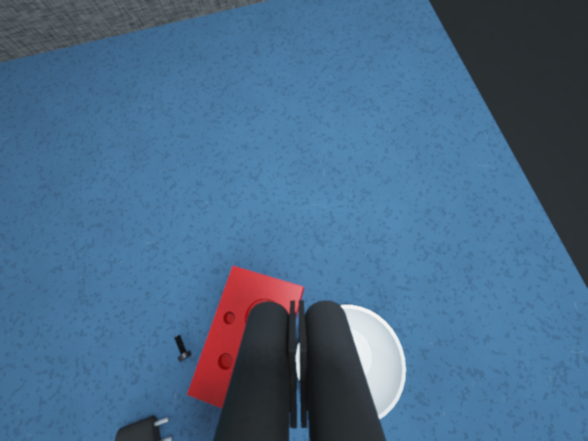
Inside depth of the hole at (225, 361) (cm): 1.2 centimetres
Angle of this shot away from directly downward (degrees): 18°
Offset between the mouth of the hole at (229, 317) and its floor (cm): 1.4 centimetres
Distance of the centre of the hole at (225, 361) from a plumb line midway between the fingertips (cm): 10.4 centimetres
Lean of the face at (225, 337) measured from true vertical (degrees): 90°
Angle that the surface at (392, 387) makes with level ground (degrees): 71°
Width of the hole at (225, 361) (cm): 1.7 centimetres
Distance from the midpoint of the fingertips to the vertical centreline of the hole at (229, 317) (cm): 9.0 centimetres
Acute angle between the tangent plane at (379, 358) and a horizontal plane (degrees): 43°
